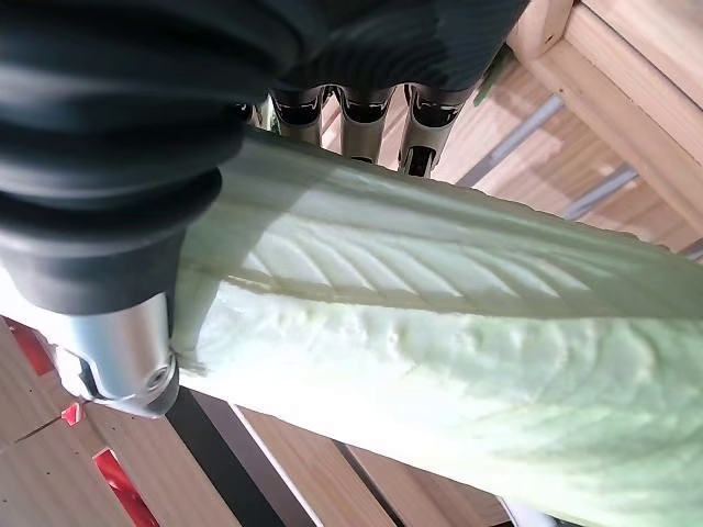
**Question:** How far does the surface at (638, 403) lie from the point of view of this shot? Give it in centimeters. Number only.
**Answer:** 9.9

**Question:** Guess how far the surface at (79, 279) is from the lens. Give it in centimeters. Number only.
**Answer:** 6.1

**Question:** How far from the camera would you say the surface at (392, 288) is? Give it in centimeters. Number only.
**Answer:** 9.3

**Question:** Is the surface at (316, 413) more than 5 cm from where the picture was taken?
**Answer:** Yes

